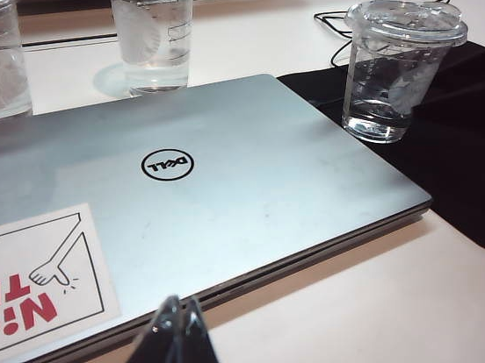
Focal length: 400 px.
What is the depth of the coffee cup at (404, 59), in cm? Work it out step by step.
Real size ≈ 12.0 cm
Edges: (402, 136), (407, 1)
Size in the image = √((407 − 402)² + (136 − 1)²) = 135 px
Depth = focal length × real size ÷ size in the image = 400 × 12.0 ÷ 135 = 35.6 cm
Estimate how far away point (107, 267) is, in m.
0.229
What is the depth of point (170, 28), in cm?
37.7
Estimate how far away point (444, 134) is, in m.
0.391
